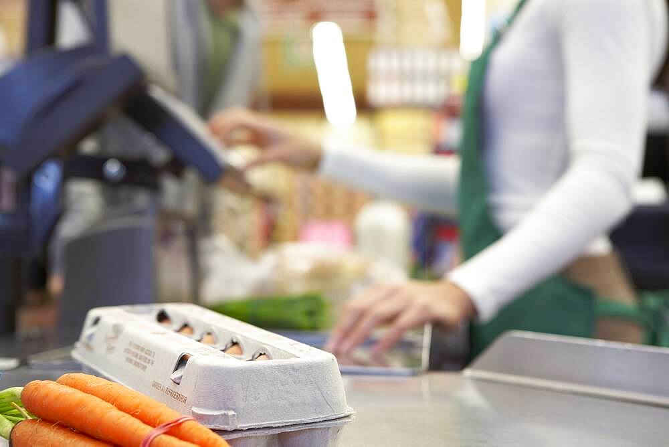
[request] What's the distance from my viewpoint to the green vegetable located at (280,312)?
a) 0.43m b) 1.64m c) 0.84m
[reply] b
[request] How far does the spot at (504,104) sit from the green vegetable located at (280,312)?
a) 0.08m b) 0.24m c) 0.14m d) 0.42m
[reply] d
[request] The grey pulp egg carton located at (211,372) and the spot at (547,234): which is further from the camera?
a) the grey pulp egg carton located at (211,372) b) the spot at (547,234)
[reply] b
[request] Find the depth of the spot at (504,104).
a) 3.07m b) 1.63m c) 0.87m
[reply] b
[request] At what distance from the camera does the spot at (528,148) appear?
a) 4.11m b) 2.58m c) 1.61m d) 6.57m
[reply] c
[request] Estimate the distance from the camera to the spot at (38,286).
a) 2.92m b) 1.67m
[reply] b
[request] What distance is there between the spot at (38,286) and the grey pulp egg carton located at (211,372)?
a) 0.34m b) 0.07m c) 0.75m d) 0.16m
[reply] c
